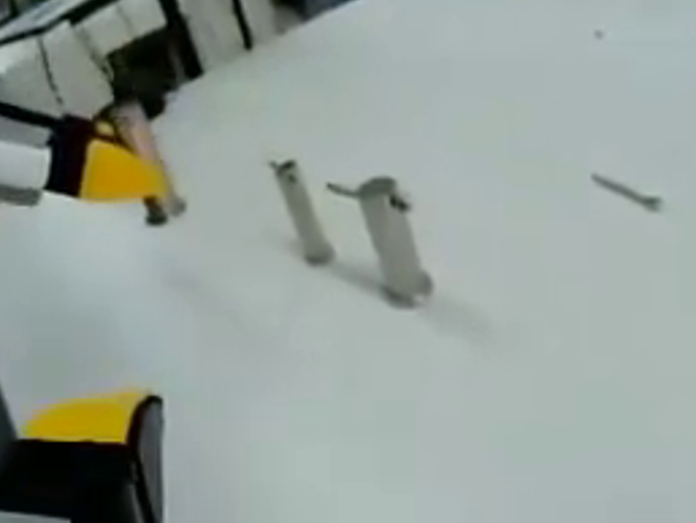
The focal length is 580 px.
Operator: Find the distance between the loose cotter pin at 626,188 and the camera. Use cm.
Robot: 30.4 centimetres.
Operator: What distance separates point 602,429 from the camera, in cm?
Robot: 20.0 centimetres.
Operator: Could you work out the distance between the loose cotter pin at 626,188 and point 277,312, in cm?
Robot: 21.2 centimetres.
Operator: How far is point 410,74 from me, looking through this camera, in cm?
Robot: 53.8 centimetres.
Operator: Between point 694,364 and point 14,212, what's the distance, in cm?
Robot: 62.3 centimetres.
